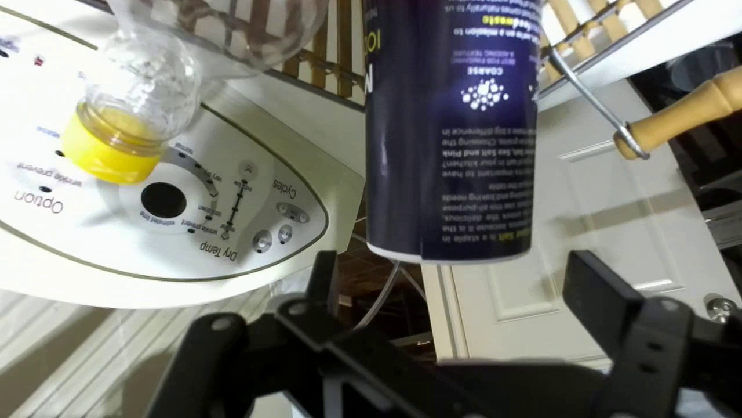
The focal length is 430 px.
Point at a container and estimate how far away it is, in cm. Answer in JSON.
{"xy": [452, 50], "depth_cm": 17.1}
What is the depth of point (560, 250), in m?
1.374
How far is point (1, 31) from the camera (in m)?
0.242
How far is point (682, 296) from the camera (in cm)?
117.4
